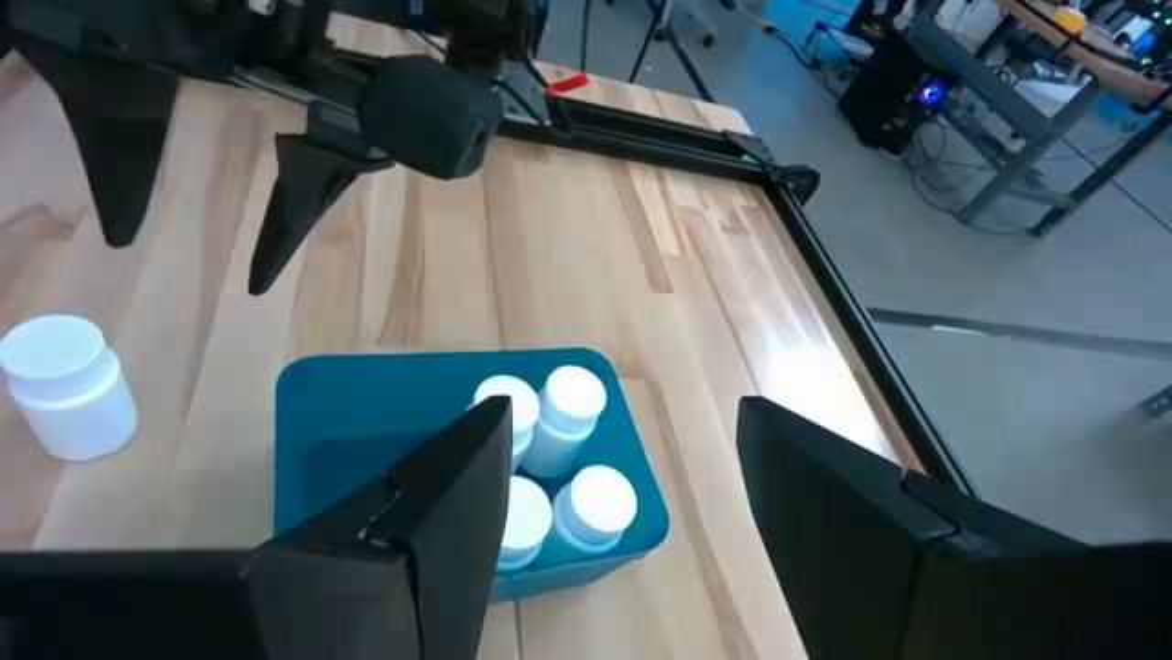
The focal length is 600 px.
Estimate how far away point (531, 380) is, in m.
0.365
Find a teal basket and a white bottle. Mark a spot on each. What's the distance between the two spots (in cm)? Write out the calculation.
Teal basket: at (363, 404), depth ≈ 33.5 cm
White bottle: at (59, 360), depth ≈ 25.7 cm
Difference in the image plane ≈ 10.8 cm
Depth difference = 33.5 - 25.7 = 7.8 cm
Straight-line distance = √(difference in the image plane² + depth difference²) = √(10.8² + 7.8²) = 13.3 cm
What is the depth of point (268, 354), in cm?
36.7
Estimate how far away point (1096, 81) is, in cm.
261.4
